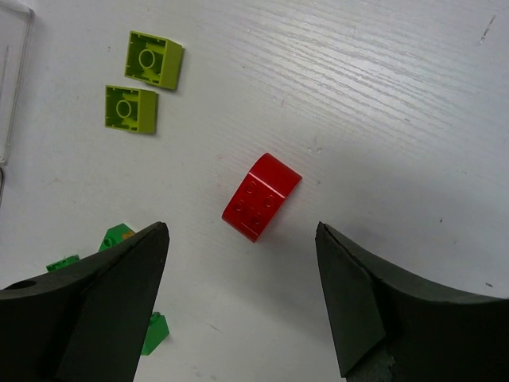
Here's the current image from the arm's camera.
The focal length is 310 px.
Q1. An instruction says 'move ___ from the green brick seen at (154, 57) to reach the binned red lego seen at (271, 181)' in the camera's view. Which word would make it wrong, left or right?
[1] right [2] left
A1. 2

Q2. When a scanner sweeps this picture from top to bottom, does it reach the binned red lego seen at (271, 181) later than the green brick seen at (154, 57)?
[1] yes [2] no
A2. 1

Q3. If the binned red lego seen at (271, 181) is handed over to where the green brick seen at (154, 57) sits, which way does it travel in the image, left or right?
[1] left [2] right
A3. 1

